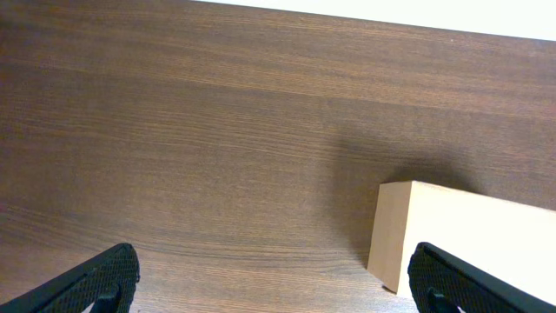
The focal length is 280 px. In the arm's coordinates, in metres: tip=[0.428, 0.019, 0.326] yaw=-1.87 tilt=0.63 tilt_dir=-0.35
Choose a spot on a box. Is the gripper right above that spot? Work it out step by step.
Box: at (470, 239)
Going straight down, the gripper lands at: (268, 218)
Gap right in the image ≈ 0.244 m
Gap up in the image ≈ -0.019 m
Image right, in the arm's axes = (cos(yaw), sin(yaw)) = (cos(-1.87), sin(-1.87)) = (-0.295, -0.956)
Image up, in the arm's axes = (-sin(yaw), cos(yaw)) = (0.956, -0.295)
Move = gap right · image right + gap up · image up = 0.244 · (-0.295, -0.956) + (-0.019) · (0.956, -0.295) = (-0.090, -0.228) m
New position = tip + move = (0.428, 0.019) + (-0.090, -0.228) = (0.338, -0.209) m
Distance to move = √((-0.090)² + (-0.228)²) = 0.245 m
Lined up (within 0.02 m)? 0.245 ≥ 0.02, so no
